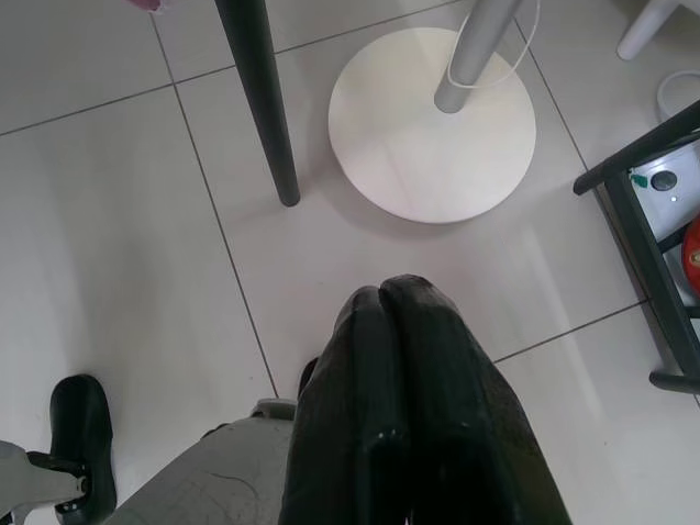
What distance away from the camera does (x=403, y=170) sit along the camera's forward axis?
630 mm

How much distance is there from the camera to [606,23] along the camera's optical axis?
77.8cm

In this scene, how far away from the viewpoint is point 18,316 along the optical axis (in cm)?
62.0

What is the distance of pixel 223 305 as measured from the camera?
2.086 ft

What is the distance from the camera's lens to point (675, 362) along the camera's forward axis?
663mm

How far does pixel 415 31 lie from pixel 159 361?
24.45 inches

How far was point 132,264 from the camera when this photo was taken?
64.1 cm

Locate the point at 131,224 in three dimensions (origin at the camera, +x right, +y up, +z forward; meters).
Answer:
(-0.321, 0.056, 0.653)

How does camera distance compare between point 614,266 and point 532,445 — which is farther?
point 614,266

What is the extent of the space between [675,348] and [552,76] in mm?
464

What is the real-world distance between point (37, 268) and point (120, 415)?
242 millimetres

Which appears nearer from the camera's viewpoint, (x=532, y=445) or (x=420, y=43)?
(x=532, y=445)

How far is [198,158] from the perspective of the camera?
677 millimetres

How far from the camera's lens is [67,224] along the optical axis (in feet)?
2.124

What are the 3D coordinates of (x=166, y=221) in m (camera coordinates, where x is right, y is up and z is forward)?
(-0.271, 0.061, 0.657)

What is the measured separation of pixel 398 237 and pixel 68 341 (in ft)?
1.594
